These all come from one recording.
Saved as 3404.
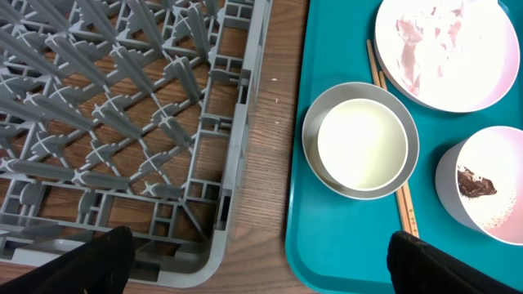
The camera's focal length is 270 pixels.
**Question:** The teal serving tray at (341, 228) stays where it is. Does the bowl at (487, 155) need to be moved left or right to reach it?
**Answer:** Left

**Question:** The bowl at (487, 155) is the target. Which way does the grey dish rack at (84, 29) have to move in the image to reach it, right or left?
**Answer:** Right

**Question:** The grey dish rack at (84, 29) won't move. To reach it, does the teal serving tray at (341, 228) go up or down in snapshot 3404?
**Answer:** Up

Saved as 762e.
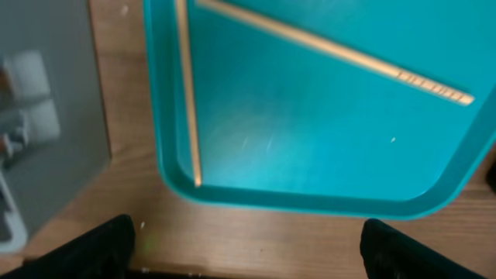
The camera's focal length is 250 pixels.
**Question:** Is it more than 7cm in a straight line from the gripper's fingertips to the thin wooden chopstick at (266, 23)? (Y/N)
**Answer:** Y

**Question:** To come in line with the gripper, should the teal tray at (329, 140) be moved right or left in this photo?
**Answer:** Left

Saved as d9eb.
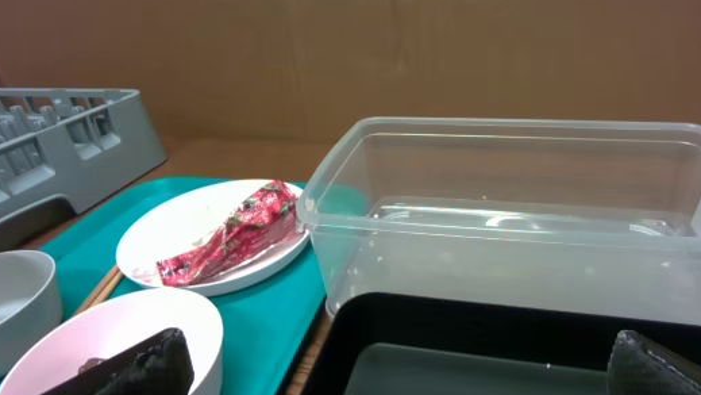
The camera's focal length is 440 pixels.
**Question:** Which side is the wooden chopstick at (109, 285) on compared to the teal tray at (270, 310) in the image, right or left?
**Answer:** Left

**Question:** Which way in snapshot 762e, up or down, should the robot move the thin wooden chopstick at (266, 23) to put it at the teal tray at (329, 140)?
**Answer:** Down

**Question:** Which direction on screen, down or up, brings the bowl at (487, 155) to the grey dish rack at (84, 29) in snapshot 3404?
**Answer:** Up

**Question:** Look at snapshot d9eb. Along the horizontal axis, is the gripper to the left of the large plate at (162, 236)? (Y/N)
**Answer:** N

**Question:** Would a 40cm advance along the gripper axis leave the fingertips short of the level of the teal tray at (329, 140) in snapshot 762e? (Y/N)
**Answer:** N

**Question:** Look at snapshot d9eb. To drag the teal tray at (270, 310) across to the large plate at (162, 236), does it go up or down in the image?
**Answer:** Up

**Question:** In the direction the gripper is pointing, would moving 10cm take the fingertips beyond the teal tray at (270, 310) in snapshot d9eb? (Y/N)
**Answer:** N

